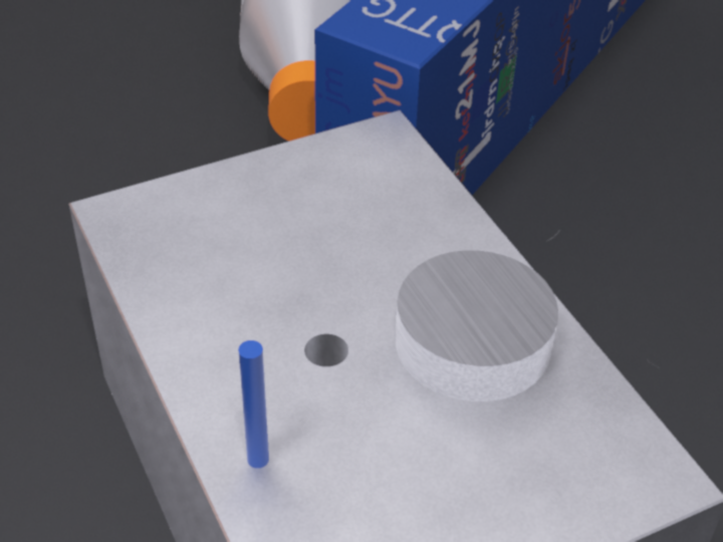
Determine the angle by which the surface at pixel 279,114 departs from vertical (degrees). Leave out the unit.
0
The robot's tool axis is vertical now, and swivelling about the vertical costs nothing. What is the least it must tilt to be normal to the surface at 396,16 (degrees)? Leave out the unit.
0
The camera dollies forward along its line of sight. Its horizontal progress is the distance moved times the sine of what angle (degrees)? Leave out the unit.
46
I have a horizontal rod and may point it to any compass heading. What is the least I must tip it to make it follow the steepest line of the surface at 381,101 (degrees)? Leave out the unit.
90
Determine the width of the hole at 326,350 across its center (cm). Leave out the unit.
1.1
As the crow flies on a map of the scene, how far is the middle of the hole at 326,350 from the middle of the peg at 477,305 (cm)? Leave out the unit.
3.7
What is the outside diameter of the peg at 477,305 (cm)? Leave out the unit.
3.9
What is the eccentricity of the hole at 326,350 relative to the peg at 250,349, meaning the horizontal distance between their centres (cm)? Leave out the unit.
3.6
